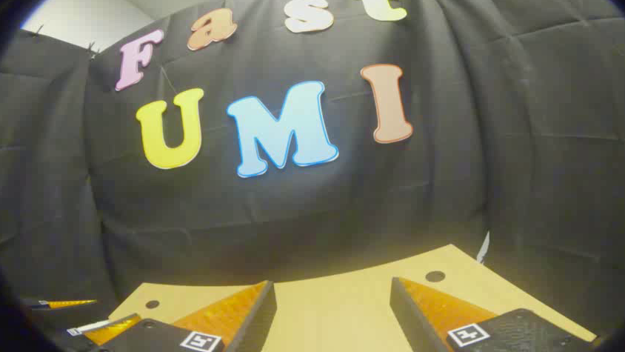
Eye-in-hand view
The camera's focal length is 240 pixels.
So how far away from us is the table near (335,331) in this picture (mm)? 404 millimetres
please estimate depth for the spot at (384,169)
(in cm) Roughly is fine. 79 centimetres
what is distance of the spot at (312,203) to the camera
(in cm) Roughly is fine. 78 centimetres
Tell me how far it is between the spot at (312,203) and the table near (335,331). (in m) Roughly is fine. 0.47 metres
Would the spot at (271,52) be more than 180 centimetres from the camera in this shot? no
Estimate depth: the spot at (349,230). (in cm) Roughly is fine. 78 centimetres
